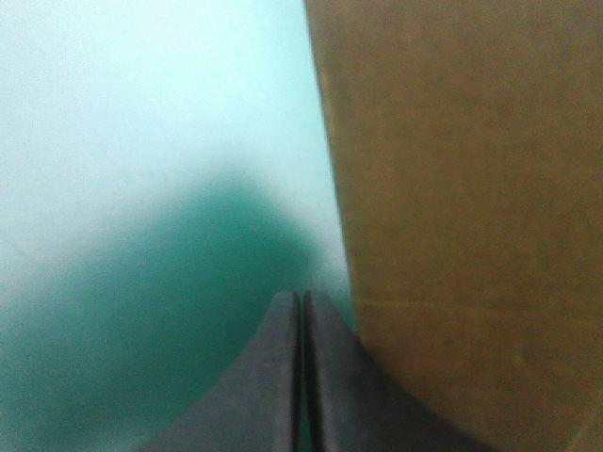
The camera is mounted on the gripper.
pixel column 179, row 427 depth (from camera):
6.4 cm
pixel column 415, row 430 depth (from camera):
6.2 cm
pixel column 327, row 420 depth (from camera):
6.6 cm
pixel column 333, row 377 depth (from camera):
7.8 cm
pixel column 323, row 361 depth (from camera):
8.4 cm
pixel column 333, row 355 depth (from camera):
8.5 cm
